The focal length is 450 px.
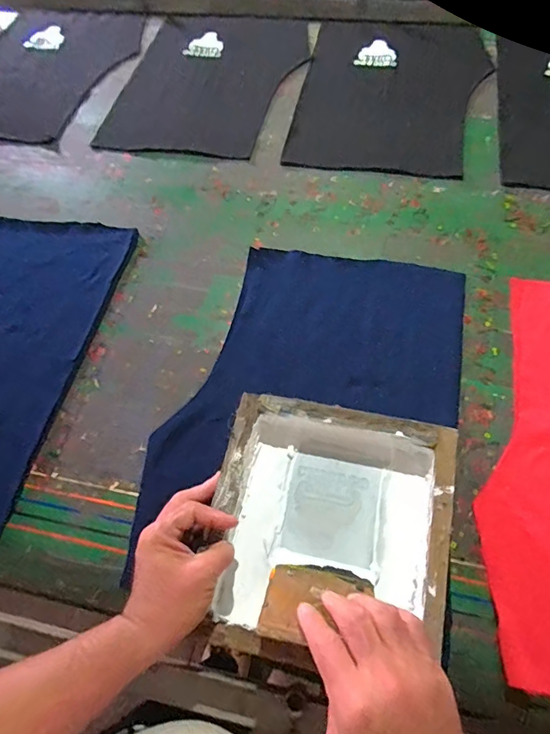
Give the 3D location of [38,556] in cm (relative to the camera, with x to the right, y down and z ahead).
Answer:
(-27.1, 21.6, 51.6)

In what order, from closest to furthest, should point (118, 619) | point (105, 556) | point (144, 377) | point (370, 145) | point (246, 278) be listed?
point (118, 619), point (105, 556), point (144, 377), point (246, 278), point (370, 145)

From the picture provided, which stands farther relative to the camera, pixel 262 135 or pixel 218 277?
pixel 262 135

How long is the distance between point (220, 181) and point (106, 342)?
0.342 m

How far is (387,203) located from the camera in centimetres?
72.2

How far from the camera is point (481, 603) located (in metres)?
0.458

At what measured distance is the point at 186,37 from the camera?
980mm

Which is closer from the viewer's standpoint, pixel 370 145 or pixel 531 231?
pixel 531 231

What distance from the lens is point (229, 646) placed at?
1.381 feet

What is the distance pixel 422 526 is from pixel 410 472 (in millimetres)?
59

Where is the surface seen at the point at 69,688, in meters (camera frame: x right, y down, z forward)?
(-0.162, 0.253, 0.356)

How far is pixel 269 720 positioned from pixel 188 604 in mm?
152

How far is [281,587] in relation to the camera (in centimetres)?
42.3

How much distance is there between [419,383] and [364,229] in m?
0.270

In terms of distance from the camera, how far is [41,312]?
2.196 ft

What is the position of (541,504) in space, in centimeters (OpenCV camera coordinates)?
(29.2, 15.1, 49.4)

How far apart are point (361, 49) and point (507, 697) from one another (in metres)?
1.073

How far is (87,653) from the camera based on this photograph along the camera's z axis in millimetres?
372

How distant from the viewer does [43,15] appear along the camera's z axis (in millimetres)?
1037

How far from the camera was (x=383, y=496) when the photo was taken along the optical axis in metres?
0.507

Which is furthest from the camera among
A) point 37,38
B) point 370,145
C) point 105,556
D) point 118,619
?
point 37,38

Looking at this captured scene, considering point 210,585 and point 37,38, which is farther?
point 37,38

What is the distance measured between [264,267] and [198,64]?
0.563 meters
